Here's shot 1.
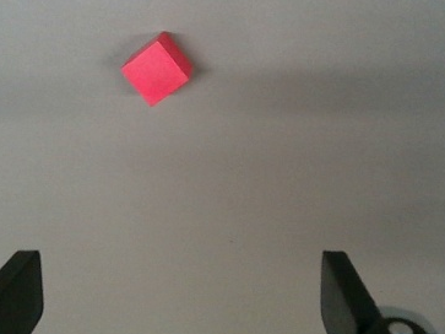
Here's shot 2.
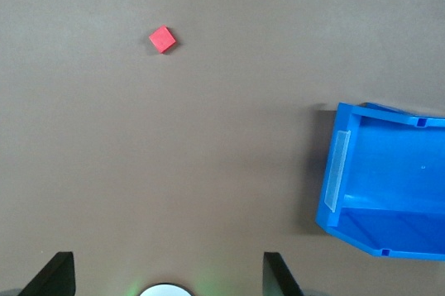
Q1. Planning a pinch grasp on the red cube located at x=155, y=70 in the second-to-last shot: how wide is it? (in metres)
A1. 0.043

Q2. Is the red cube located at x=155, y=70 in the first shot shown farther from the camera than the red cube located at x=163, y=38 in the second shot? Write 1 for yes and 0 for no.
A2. 0

